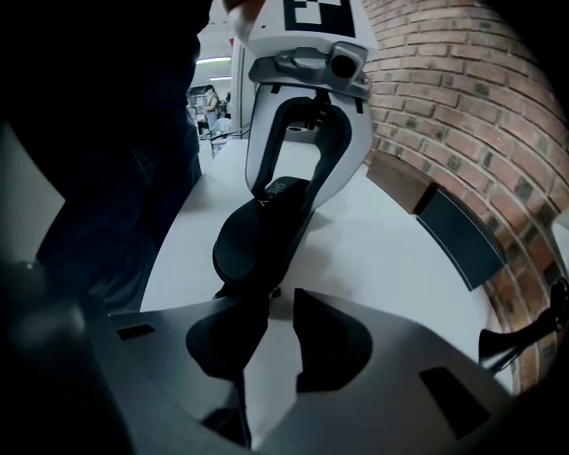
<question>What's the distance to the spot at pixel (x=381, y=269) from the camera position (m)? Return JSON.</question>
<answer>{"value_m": 0.148}</answer>
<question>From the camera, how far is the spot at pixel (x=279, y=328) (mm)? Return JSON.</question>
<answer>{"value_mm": 98}</answer>
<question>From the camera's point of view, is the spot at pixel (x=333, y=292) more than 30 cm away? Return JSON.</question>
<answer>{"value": false}</answer>
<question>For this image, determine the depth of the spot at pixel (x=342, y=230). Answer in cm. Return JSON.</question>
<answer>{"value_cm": 19.4}</answer>
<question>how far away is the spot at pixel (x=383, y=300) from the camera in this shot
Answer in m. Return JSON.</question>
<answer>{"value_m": 0.118}</answer>
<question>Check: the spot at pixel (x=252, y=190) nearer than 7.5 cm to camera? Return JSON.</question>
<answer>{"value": false}</answer>
